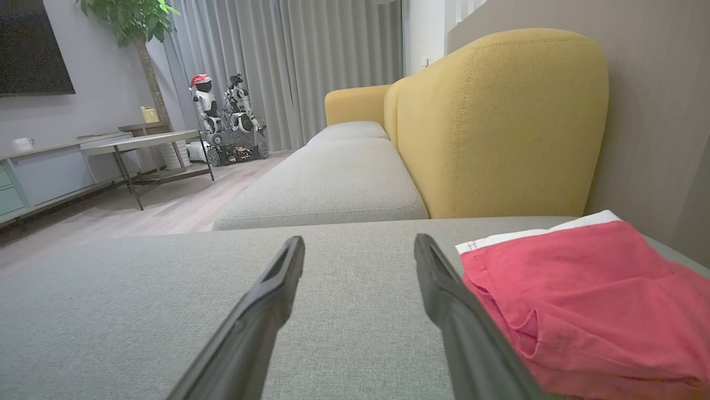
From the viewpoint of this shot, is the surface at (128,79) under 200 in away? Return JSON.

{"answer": true}

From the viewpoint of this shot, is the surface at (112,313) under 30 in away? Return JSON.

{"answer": true}

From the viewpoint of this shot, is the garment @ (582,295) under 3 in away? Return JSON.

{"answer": false}

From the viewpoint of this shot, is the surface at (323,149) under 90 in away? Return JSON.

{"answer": true}

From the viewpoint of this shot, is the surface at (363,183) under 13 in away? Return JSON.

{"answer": false}

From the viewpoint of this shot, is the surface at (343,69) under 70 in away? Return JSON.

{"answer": false}

